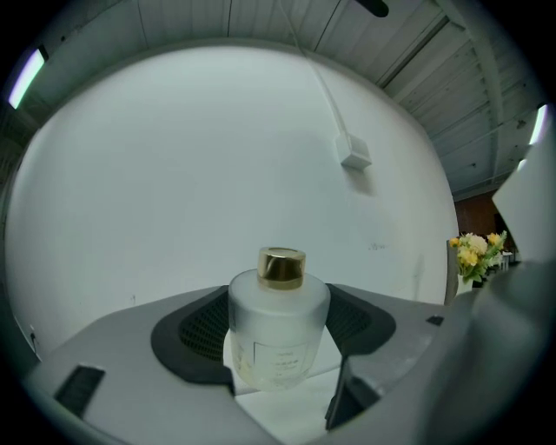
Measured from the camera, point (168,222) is 20.1 cm away.
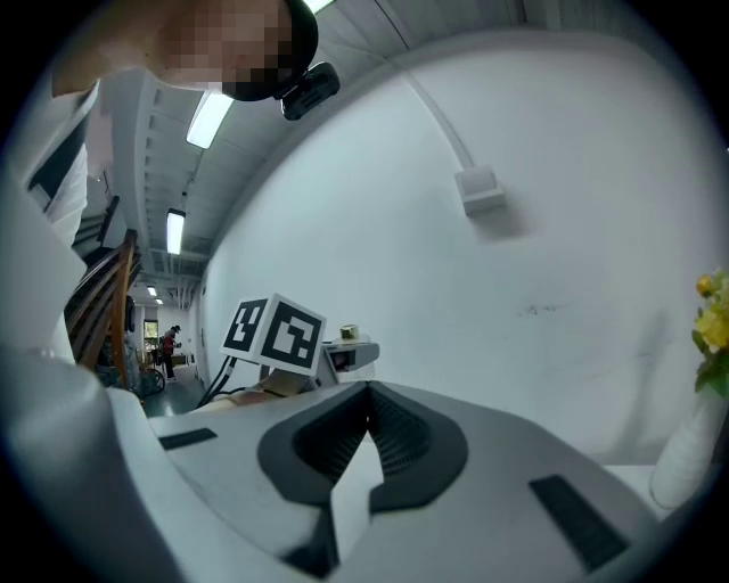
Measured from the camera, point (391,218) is 43.6 cm away.
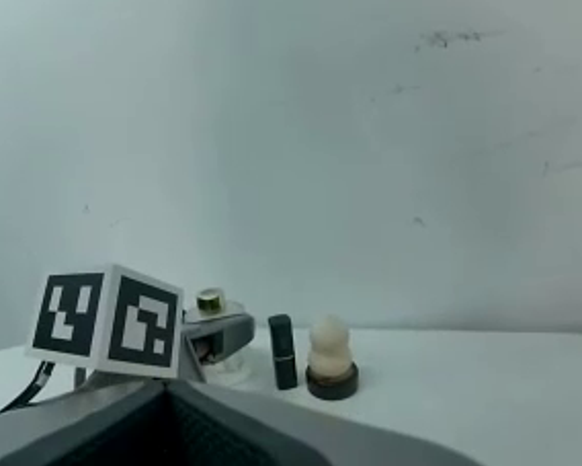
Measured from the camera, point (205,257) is 43.3 cm away.
